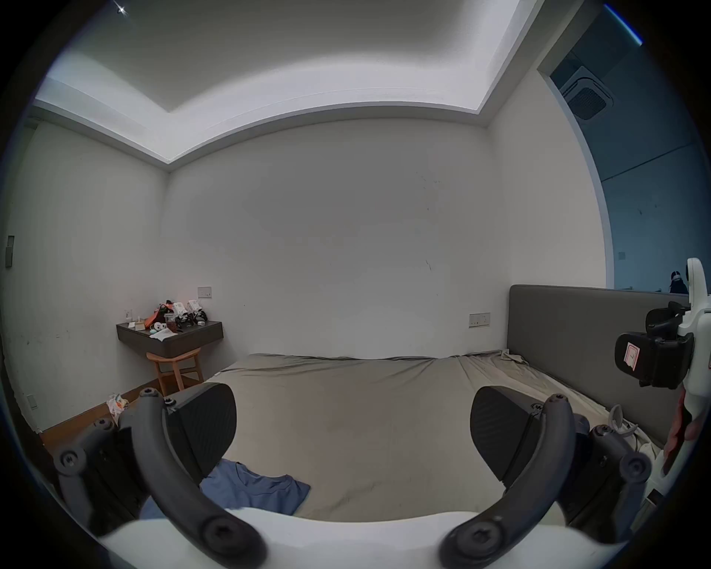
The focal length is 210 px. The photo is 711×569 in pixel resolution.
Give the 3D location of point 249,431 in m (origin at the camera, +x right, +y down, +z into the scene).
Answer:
(-0.406, 0.555, 0.606)

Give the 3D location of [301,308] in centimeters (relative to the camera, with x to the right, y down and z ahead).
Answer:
(-38.2, 16.2, 144.5)

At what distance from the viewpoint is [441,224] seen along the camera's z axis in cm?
133.8

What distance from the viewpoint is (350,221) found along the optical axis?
1.391 m

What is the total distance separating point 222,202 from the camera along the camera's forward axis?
1.464 metres

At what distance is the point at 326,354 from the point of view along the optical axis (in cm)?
144.6

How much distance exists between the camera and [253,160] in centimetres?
142.5

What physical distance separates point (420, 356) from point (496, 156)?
1.711m

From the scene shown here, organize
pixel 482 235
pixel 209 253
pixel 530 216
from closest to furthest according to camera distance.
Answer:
pixel 530 216
pixel 482 235
pixel 209 253

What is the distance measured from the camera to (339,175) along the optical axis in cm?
138.2

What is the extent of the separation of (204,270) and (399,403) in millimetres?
1762

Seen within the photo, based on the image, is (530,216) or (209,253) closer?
(530,216)

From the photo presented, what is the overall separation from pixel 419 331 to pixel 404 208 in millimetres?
852

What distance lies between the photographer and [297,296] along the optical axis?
56.86 inches

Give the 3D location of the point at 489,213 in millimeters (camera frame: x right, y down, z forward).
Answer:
(992, -530, 1299)

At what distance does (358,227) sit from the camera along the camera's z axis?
138.9cm

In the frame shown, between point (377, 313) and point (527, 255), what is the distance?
113.9 cm

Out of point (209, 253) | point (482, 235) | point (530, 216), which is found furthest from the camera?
point (209, 253)

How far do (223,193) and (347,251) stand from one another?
1.209m

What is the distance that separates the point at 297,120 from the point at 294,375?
185.4 centimetres

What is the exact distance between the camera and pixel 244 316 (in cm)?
148.7

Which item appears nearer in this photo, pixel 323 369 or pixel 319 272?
pixel 323 369
